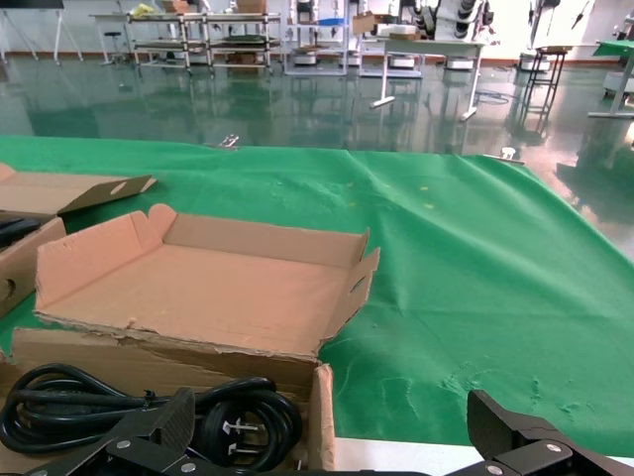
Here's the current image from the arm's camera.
Tell me the distance from the viewpoint to the point at (313, 197). Answer in inches. 21.6 in
Compared with the point at (10, 182), is the point at (432, 308) farther from the camera? True or false? False
distance camera the point at (450, 71)
Answer in inches. 165.9 in
From where the camera stands, is the point at (24, 343) or the point at (488, 22) closer? The point at (24, 343)
